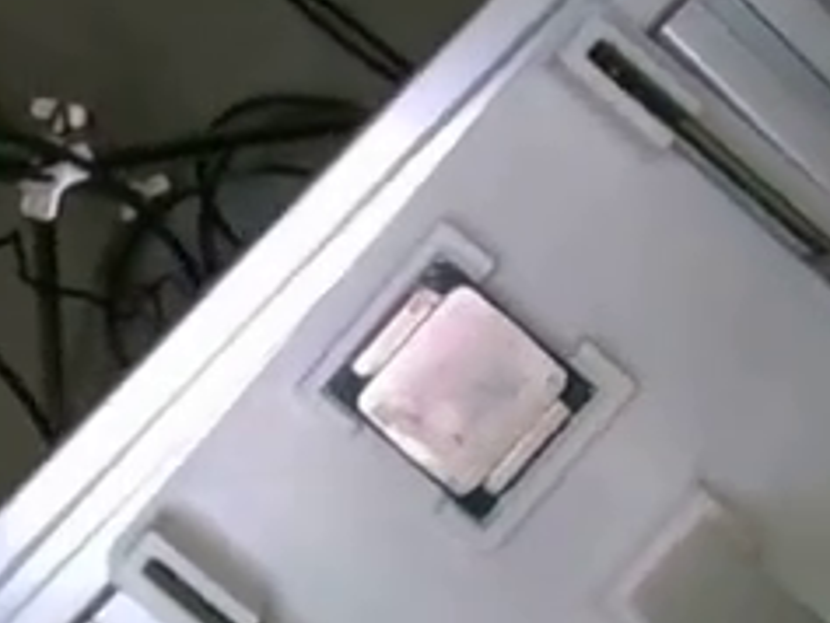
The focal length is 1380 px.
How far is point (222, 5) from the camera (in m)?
1.216
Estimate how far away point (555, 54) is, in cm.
35.4
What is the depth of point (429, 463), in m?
0.347
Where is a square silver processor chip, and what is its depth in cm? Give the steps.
Position in the image: (457, 383)
Endpoints: (386, 324), (537, 454)
Span in pixels = √((537 − 386)² + (454 − 324)²) = 199 px
Real span ≈ 5.0 cm
Distance = focal length × real span ÷ span in pixels = 1380 × 5.0 ÷ 199 = 34.7 cm
